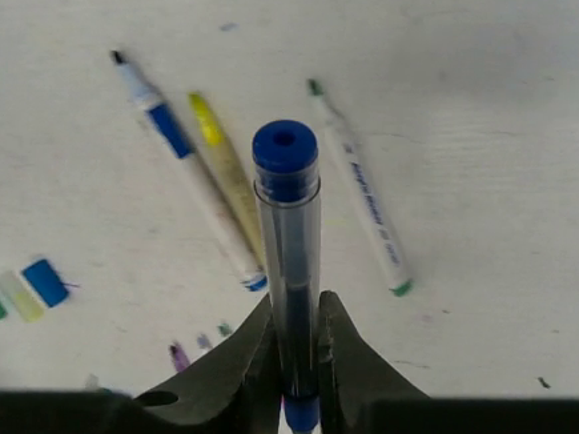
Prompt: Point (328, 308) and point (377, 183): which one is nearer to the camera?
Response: The nearer one is point (328, 308).

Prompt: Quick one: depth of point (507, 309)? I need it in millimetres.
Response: Maybe 249 mm.

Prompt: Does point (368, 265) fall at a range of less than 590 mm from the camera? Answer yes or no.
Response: Yes

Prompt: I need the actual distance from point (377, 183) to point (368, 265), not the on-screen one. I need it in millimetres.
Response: Somewhere around 47 mm.

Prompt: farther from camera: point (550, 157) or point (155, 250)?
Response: I'd go with point (155, 250).

